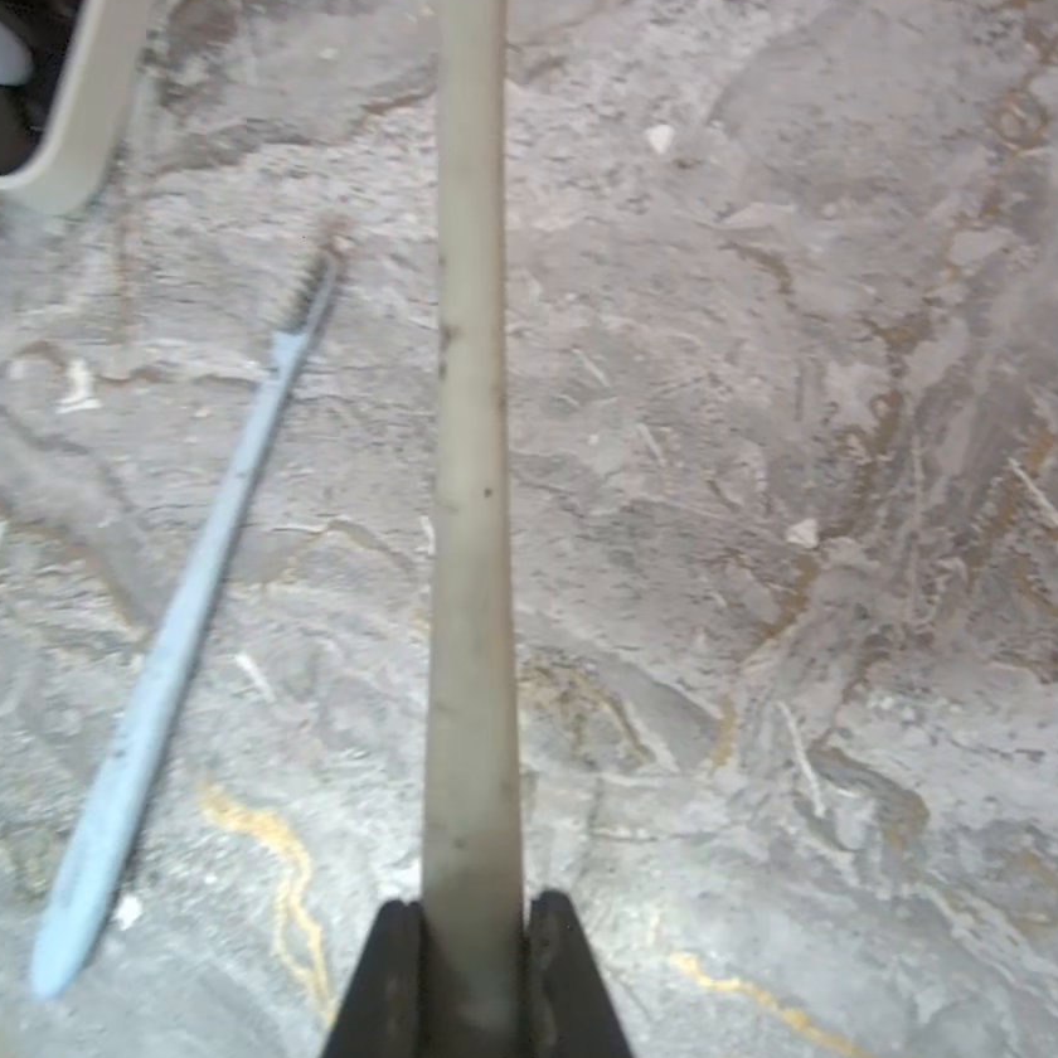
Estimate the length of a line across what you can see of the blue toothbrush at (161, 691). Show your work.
Real size ≈ 19.3 cm
Edges: (45, 998), (333, 238)
Apparent size = sqrt((333 - 45)^2 + (998 - 238)^2) = 813 px
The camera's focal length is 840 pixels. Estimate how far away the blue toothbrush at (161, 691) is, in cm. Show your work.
Distance = focal length * real size / apparent size = 840 * 19.3 / 813 = 19.9 cm
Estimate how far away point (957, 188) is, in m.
0.177
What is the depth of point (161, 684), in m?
0.208
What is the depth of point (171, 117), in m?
0.220
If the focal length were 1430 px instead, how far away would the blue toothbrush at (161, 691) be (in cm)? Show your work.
Distance = focal length * real size / apparent size = 1430 * 19.3 / 813 = 33.9 cm
